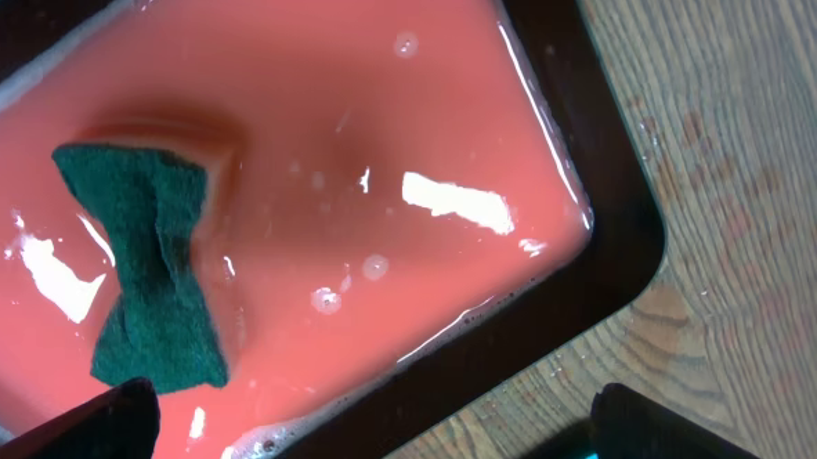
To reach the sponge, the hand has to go left.
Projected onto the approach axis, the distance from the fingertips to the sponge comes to six centimetres.
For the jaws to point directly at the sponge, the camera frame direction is up.
